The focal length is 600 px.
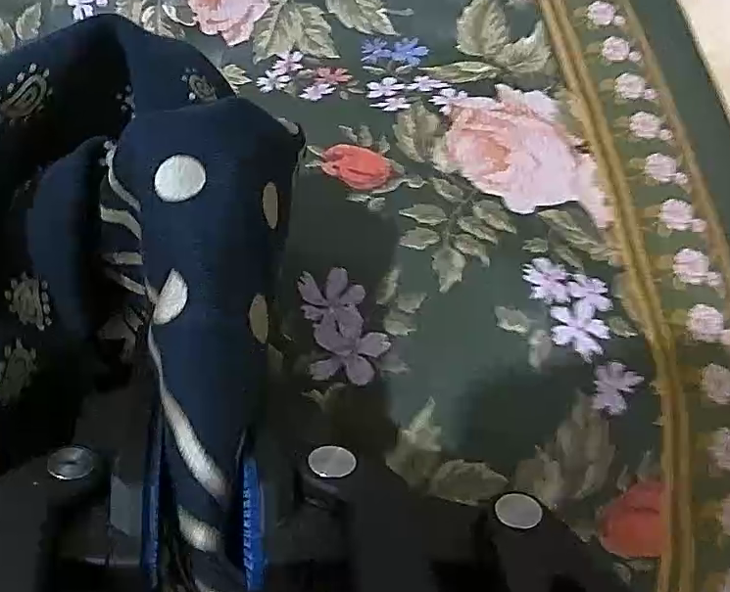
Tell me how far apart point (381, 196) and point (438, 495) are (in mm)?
83

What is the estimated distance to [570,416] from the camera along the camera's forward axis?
0.478 feet

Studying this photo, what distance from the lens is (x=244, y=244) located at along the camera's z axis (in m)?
0.091

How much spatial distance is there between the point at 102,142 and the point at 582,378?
127 mm

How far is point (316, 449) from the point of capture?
0.284 ft

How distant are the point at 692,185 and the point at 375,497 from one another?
15.9cm

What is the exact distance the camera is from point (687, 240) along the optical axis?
0.170 m

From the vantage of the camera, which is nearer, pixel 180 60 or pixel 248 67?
pixel 180 60

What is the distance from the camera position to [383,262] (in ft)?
0.529

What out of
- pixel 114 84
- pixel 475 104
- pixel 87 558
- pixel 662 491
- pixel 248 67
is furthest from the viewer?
pixel 248 67

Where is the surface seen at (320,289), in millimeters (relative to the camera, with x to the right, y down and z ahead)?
(-11, -2, 157)

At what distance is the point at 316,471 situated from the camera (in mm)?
81

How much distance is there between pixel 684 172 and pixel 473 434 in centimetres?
11.3

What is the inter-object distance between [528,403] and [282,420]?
0.260 feet

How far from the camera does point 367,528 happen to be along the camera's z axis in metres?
0.072

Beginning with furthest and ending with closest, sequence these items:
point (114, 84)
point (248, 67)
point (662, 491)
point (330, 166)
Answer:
point (248, 67), point (330, 166), point (662, 491), point (114, 84)

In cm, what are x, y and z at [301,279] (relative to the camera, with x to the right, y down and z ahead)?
(-1.7, -0.4, 15.7)

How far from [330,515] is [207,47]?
0.213 meters

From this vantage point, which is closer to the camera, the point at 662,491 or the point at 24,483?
the point at 24,483

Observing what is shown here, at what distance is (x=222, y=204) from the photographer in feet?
0.294

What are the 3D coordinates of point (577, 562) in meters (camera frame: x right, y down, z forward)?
(0.029, 0.034, 0.070)

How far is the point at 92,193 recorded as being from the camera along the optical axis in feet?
0.338

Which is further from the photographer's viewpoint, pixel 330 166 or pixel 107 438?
pixel 330 166
